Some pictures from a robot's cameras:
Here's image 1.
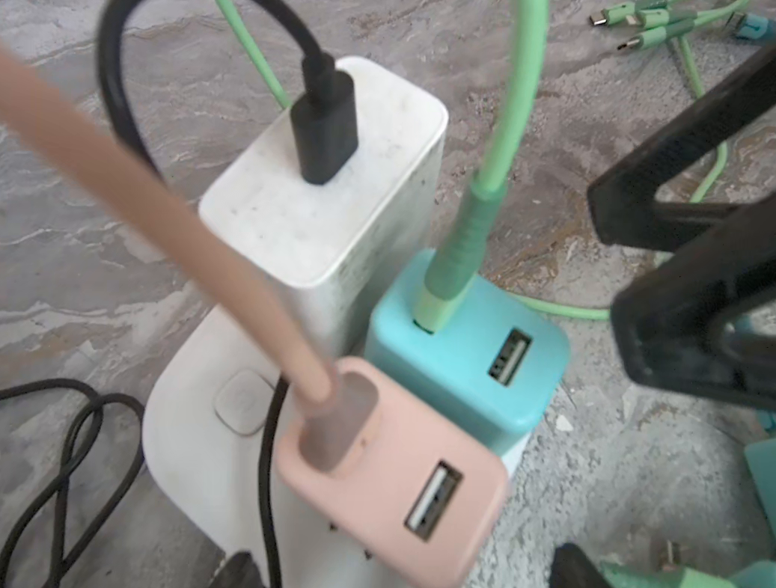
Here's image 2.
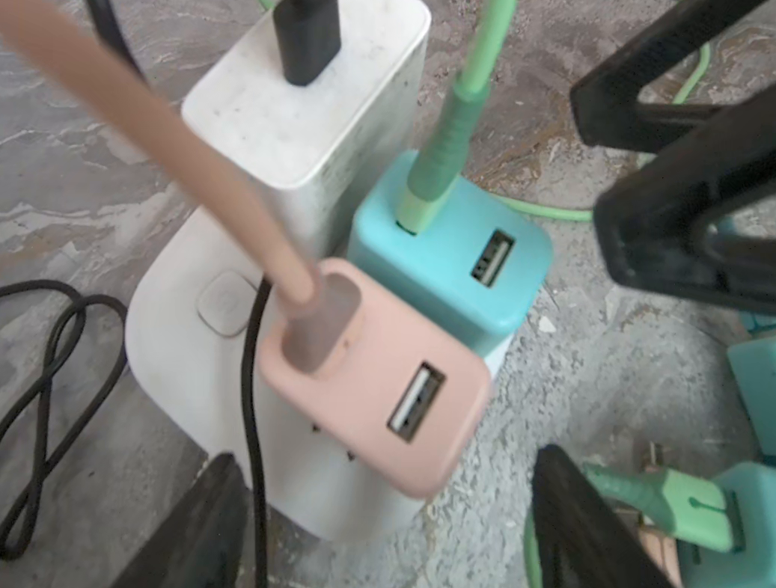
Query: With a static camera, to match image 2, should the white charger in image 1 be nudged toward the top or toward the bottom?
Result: Toward the top.
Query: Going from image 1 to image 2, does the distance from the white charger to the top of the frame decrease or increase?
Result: Decrease.
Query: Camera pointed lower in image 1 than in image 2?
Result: No.
